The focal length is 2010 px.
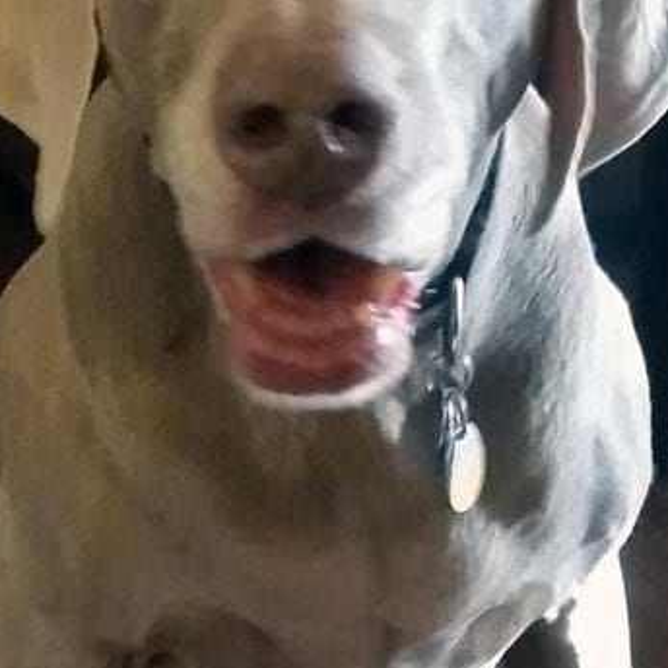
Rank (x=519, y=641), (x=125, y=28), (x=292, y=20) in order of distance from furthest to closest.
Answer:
(x=519, y=641) → (x=125, y=28) → (x=292, y=20)

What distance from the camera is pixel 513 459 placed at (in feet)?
3.58

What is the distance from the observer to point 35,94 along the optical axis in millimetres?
1114

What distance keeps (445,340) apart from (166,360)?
0.15 metres

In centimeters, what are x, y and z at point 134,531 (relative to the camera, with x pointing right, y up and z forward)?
(-11, -11, 110)

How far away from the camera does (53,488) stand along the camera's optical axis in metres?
1.14

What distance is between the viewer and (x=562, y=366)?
1108mm

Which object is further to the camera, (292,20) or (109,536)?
(109,536)

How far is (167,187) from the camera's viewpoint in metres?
1.05

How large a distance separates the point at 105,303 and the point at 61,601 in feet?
0.58

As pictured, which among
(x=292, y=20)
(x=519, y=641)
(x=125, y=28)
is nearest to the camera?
(x=292, y=20)

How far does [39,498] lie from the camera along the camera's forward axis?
3.76 ft

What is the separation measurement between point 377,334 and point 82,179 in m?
0.25

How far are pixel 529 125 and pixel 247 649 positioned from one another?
333mm

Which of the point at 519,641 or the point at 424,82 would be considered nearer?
the point at 424,82

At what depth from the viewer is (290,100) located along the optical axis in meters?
0.84

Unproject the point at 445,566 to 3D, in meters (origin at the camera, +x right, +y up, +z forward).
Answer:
(0.06, -0.12, 1.08)

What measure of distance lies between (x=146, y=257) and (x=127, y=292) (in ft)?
0.07

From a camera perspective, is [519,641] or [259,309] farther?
[519,641]

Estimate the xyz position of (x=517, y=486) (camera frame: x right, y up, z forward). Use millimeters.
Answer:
(100, -83, 1096)

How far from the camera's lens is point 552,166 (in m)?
1.10

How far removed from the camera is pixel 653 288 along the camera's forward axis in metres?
2.06

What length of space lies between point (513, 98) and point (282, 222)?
0.20 metres
